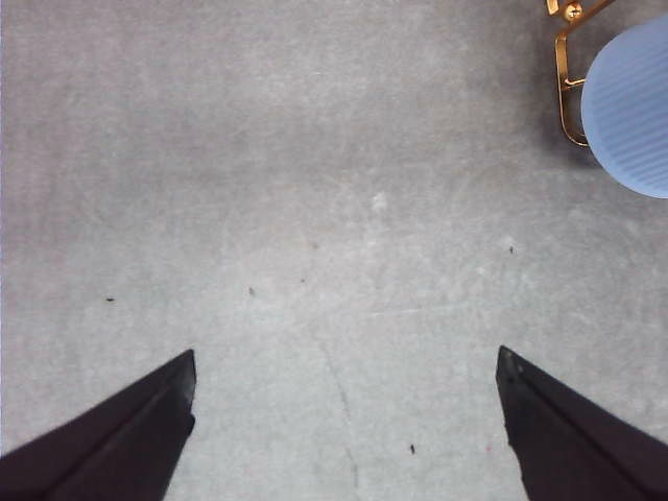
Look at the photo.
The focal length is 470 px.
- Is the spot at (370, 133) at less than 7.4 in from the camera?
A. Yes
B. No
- B
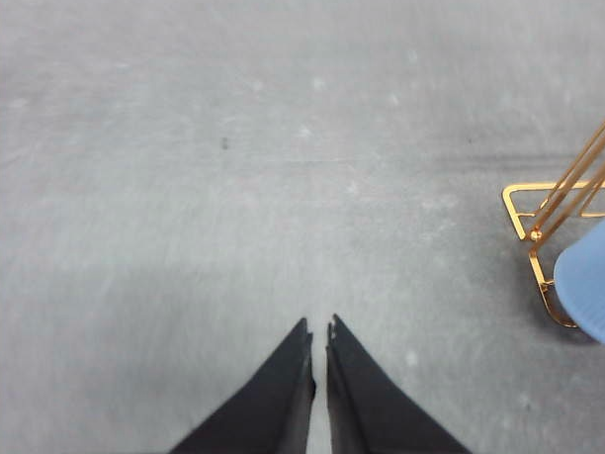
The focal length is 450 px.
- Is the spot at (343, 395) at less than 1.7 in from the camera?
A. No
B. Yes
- A
